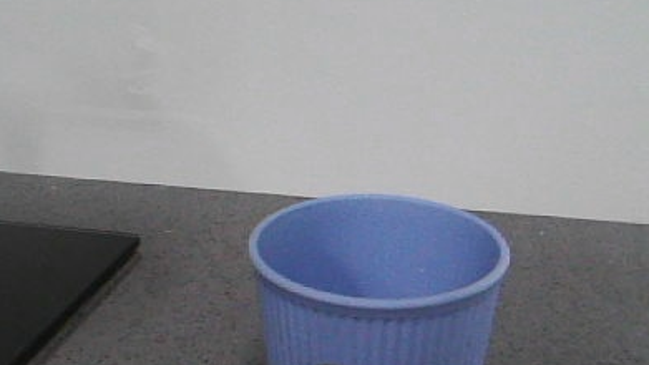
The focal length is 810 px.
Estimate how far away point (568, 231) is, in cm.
51.9
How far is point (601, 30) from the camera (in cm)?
50.8
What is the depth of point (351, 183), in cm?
57.9
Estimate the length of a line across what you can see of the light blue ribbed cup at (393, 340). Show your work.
True span ≈ 6.9 cm
Endpoints: (263, 309), (481, 362)
Span in pixels = √((481 - 263)² + (362 - 309)²) = 224 px
